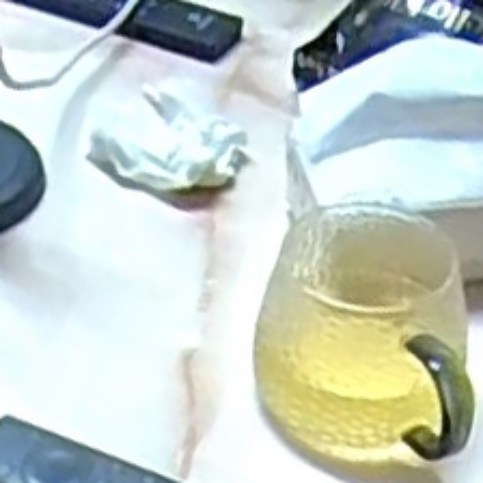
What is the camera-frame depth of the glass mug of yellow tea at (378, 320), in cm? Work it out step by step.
Opposite edges: (363, 205), (365, 468)
Physical span parallel to the image plane ≈ 12.0 cm
Span in the image = √((365 - 363)² + (468 - 205)²) = 263 px
Focal length ≈ 1350 px
Depth = focal length · physical span / span in the image = 1350 · 12.0 / 263 = 61.6 cm
